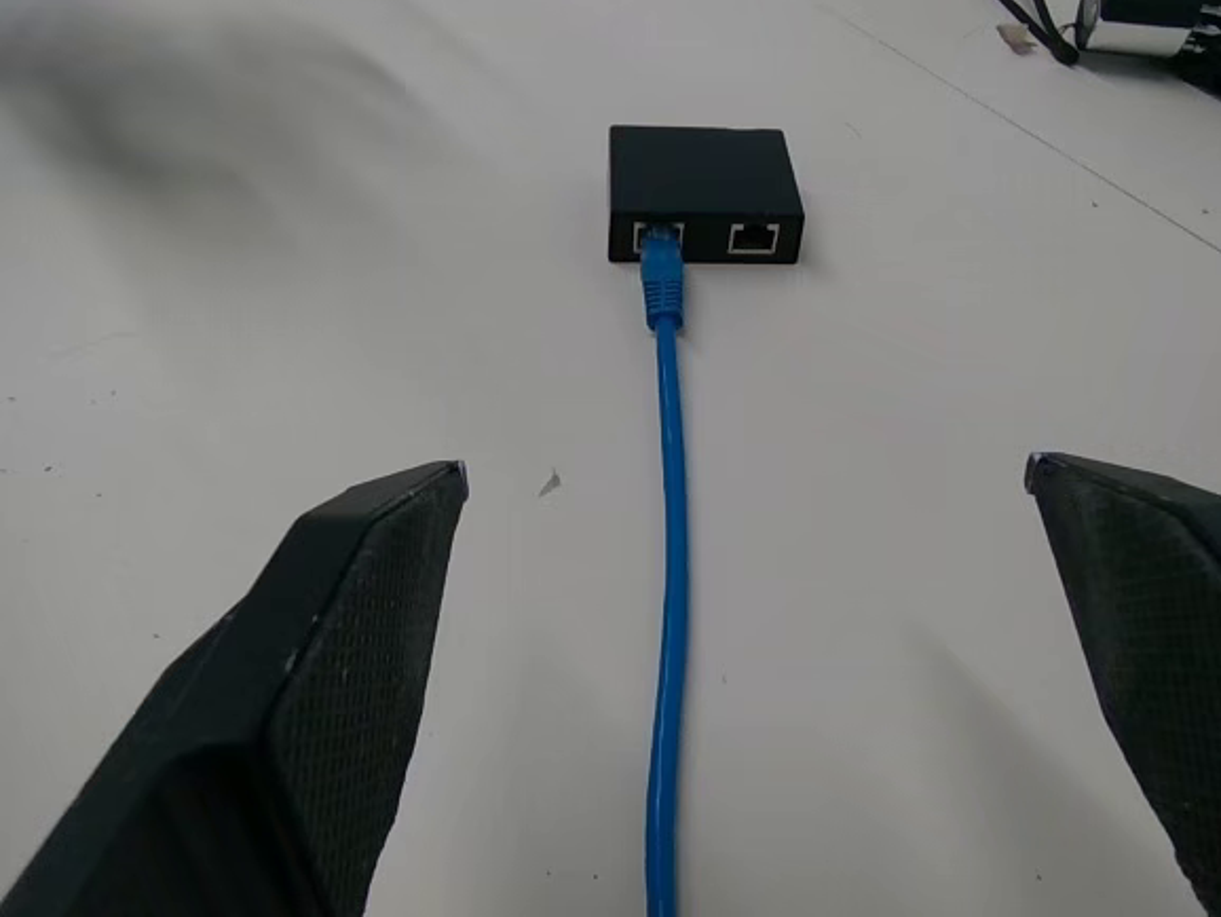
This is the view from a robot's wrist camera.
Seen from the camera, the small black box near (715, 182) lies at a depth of 9.3 in.
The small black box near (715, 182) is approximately 2.0 in in width.
